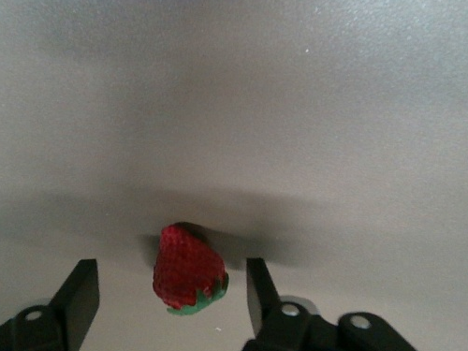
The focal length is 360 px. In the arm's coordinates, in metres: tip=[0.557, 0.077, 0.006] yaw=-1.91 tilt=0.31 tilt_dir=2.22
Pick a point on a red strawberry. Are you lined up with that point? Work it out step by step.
Red strawberry: pixel (190, 280)
Where the gripper would land: (172, 273)
Gap right in the image ≈ 0.010 m
Gap up in the image ≈ 0.007 m
Image right, in the arm's axes = (cos(yaw), sin(yaw)) = (cos(-1.91), sin(-1.91)) = (-0.333, -0.943)
Image up, in the arm's axes = (-sin(yaw), cos(yaw)) = (0.943, -0.333)
Move = gap right × image right + gap up × image up = 0.010 × (-0.333, -0.943) + 0.007 × (0.943, -0.333) = (0.003, -0.012) m
Goal = tip + move = (0.557, 0.077) + (0.003, -0.012) = (0.560, 0.065) m
Length of the move = √(0.003² + (-0.012)²) = 0.012 m
Lined up (within 0.02 m)? 0.012 < 0.02, so yes
